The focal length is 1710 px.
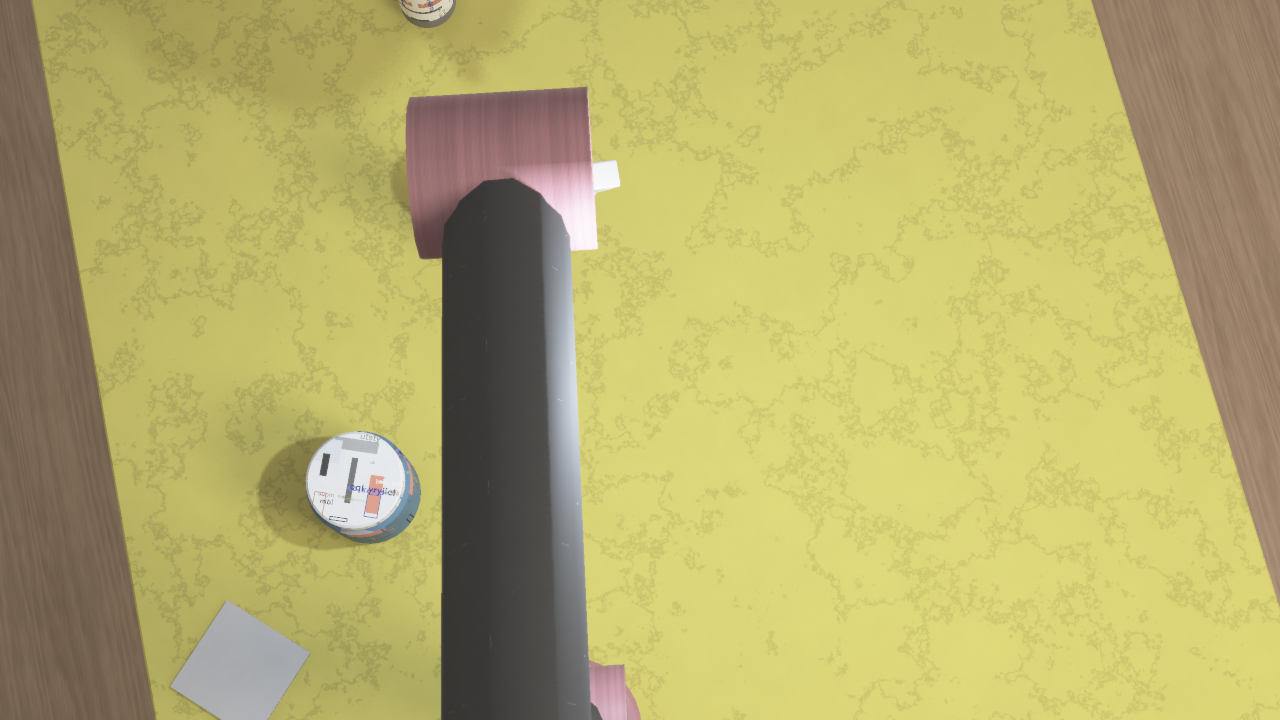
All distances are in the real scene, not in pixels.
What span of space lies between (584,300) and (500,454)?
690 mm

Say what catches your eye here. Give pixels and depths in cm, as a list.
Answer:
- jar (363,487): 138.0 cm

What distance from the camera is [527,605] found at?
2.584 feet

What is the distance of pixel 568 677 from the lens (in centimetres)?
78.2

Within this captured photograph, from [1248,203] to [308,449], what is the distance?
4.478 feet

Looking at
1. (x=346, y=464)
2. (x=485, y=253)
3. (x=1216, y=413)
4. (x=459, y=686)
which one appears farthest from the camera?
(x=1216, y=413)

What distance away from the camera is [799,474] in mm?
1477

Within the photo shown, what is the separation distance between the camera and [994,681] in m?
1.441

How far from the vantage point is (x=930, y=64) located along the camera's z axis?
155.5 centimetres

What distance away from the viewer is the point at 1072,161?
153.6 cm

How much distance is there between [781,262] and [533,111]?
626 mm

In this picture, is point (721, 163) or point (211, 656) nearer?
point (211, 656)

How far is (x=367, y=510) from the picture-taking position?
54.16 inches

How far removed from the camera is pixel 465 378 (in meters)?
0.855

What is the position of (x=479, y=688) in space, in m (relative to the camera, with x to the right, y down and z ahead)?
(-0.072, 0.148, 0.770)

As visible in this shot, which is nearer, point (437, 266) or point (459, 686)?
point (459, 686)

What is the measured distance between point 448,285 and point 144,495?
2.235 feet

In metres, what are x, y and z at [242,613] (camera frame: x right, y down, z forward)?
(-0.337, 0.215, 1.448)
